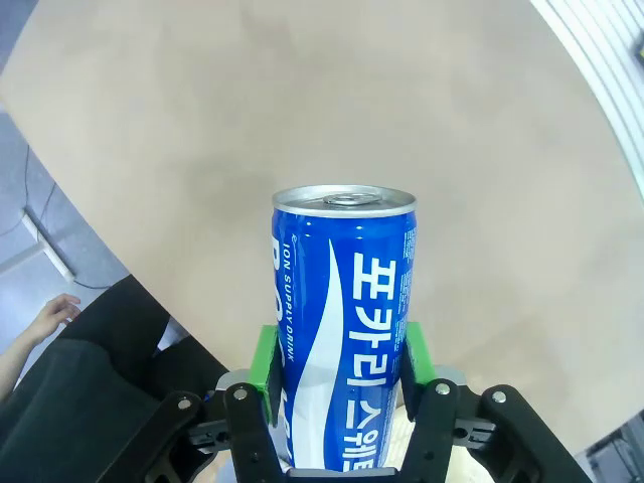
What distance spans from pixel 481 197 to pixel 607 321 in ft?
0.92

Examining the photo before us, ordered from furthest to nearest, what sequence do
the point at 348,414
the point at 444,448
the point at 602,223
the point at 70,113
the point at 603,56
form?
the point at 70,113 > the point at 602,223 > the point at 603,56 > the point at 348,414 > the point at 444,448

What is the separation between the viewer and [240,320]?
1.529 feet

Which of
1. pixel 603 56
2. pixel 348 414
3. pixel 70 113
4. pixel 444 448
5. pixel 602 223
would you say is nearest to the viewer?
pixel 444 448

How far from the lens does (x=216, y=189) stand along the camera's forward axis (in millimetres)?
404

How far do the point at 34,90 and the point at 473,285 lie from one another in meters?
0.66

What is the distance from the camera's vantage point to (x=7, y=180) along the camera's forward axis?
1.43 m

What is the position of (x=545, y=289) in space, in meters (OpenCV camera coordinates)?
(0.279, 0.050, 0.392)

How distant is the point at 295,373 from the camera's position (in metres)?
0.12

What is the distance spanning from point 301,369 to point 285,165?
0.966 ft

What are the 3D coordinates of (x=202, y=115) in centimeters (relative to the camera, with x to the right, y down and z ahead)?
(-13.1, -14.8, 37.3)

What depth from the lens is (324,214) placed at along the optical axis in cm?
10.4

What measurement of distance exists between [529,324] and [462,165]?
22.8cm

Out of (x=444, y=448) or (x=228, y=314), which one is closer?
(x=444, y=448)

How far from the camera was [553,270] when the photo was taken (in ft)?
1.25

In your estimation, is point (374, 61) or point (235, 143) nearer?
point (374, 61)

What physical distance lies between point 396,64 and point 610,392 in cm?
60.0

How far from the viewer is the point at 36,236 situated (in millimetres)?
1502

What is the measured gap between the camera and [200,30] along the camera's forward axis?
1.106 ft

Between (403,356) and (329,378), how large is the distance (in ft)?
0.10

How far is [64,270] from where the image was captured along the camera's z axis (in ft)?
5.04

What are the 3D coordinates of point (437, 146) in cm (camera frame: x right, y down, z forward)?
(12.0, -10.5, 35.4)

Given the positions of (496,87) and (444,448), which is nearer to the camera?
(444,448)
